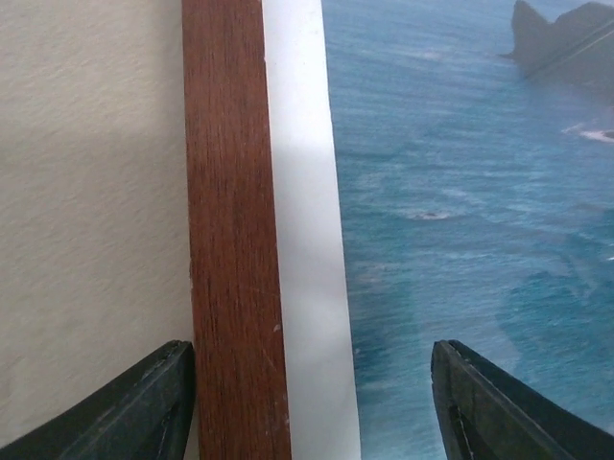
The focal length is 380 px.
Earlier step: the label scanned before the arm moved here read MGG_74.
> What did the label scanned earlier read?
MGG_74
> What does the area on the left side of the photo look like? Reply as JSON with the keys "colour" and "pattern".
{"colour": "beige", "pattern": "faint speckles"}
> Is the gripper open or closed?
It is open
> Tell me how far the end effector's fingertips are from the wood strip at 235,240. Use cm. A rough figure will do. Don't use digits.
four centimetres
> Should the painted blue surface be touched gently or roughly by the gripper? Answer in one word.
Gently
